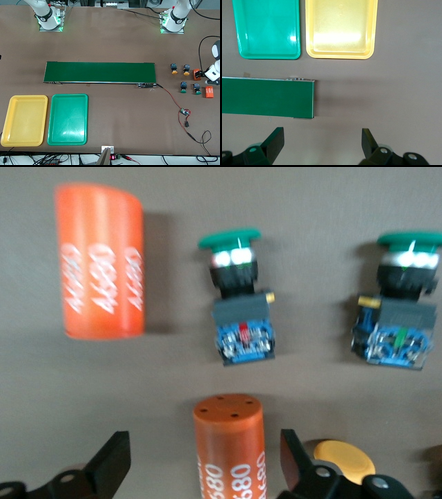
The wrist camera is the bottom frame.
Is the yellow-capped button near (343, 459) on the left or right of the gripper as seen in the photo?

right

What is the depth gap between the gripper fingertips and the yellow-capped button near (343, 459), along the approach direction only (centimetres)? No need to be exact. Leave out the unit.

1

